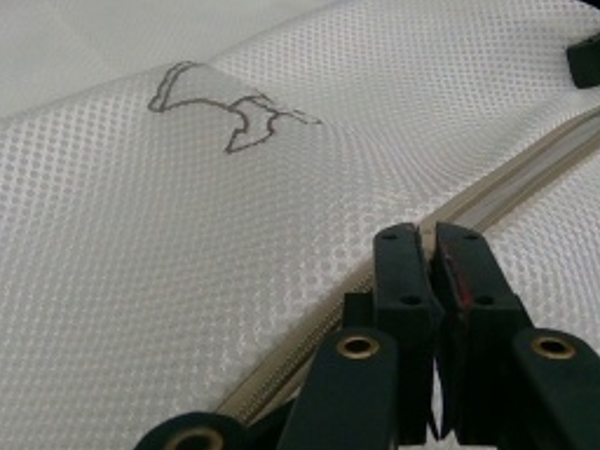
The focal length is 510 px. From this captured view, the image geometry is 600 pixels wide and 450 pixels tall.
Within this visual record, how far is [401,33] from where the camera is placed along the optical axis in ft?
0.906

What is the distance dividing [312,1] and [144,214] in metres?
0.302

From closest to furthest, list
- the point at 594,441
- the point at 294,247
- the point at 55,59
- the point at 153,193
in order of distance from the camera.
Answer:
the point at 594,441
the point at 294,247
the point at 153,193
the point at 55,59

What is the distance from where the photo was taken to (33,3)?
15.17 inches

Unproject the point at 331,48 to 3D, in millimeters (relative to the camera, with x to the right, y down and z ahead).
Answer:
(18, -97, 282)

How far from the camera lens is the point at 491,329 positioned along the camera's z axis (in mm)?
73

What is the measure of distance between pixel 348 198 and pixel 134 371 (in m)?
0.093

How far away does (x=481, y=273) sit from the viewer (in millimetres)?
84

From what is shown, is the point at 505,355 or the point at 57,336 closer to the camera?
the point at 505,355

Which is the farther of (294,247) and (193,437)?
(294,247)

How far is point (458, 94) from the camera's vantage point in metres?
0.258

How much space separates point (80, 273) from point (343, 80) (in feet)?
0.524

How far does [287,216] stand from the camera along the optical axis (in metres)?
0.192

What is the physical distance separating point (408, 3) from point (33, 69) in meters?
0.225

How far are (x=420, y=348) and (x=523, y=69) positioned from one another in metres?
0.222

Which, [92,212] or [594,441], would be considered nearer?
[594,441]

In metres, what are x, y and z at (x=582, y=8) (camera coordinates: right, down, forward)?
(0.144, -0.111, 0.244)

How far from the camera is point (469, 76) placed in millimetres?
259

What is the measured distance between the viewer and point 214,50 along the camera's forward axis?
0.370m

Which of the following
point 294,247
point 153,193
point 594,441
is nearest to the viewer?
point 594,441

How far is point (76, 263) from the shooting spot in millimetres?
220

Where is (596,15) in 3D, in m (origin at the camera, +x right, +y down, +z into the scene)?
(0.150, -0.107, 0.241)

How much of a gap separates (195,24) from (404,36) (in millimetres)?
182
